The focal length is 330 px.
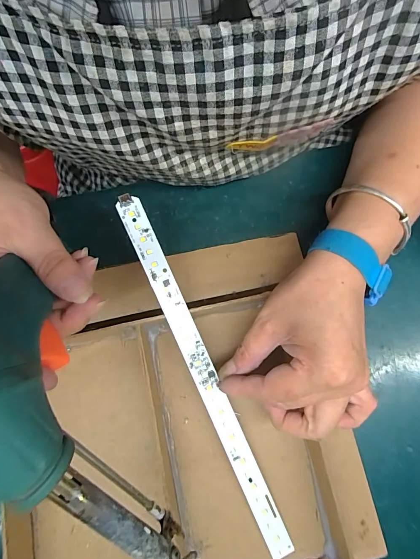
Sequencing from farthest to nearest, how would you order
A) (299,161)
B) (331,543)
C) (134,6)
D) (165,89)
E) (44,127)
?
(299,161)
(331,543)
(44,127)
(165,89)
(134,6)

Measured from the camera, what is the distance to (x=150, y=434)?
261mm

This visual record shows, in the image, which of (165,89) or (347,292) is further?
(347,292)

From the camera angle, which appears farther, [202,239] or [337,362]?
[202,239]

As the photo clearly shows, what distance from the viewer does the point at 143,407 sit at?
0.866 ft

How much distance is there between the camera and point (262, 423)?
26.4cm

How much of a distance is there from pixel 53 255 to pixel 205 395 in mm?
147

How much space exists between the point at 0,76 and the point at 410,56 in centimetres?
22.0

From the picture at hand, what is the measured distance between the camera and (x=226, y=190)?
0.30 m

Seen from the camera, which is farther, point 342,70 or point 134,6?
point 342,70

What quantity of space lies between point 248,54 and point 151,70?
0.05m

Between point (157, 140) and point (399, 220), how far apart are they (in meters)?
0.17

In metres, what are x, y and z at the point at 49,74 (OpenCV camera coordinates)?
(-0.083, -0.106, 0.166)

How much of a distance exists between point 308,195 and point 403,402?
0.649ft

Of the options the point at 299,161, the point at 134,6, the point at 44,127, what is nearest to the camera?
the point at 134,6

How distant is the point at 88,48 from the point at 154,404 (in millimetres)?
238

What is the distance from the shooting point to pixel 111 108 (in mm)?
185

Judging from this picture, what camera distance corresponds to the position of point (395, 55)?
171 millimetres

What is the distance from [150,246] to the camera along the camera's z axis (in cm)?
24.0

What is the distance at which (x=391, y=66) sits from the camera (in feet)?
0.58

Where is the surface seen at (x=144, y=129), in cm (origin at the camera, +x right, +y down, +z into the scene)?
(-4.1, -9.4, 20.1)

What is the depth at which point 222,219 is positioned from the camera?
0.979 feet

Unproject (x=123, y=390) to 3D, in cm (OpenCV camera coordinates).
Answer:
(-6.9, 8.8, 26.7)
